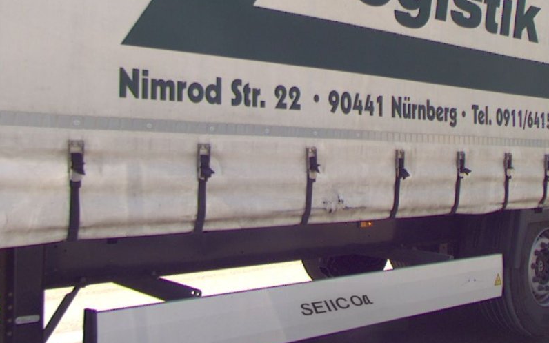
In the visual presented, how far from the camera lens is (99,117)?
2957 millimetres

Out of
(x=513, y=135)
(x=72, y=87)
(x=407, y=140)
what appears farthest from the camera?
(x=513, y=135)

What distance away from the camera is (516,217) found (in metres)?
5.00

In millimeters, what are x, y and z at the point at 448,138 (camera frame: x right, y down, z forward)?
(1082, -198, 4216)

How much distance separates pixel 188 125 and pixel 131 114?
26cm

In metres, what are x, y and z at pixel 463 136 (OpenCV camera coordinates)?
(1.20, -0.22, 4.31)

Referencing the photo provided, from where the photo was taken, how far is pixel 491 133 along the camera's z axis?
4.55 metres

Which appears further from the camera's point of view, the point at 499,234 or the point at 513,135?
the point at 499,234

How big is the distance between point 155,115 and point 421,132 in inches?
71.2

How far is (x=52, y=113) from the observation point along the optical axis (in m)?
2.56

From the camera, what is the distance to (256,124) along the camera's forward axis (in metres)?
3.13

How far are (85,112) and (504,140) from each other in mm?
3020

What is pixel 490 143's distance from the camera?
4.72m

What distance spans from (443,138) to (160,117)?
6.62 feet

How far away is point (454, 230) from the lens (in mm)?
4835

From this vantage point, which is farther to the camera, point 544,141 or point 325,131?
point 544,141

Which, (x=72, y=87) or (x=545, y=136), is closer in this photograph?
(x=72, y=87)

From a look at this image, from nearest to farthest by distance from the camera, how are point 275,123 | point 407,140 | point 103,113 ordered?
point 103,113 → point 275,123 → point 407,140

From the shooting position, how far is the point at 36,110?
2524 mm

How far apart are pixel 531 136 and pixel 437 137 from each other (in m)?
1.15

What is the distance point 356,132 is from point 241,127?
78cm

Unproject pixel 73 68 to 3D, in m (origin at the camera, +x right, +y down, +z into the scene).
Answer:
(-0.86, -0.42, 2.93)

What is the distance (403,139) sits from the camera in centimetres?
404
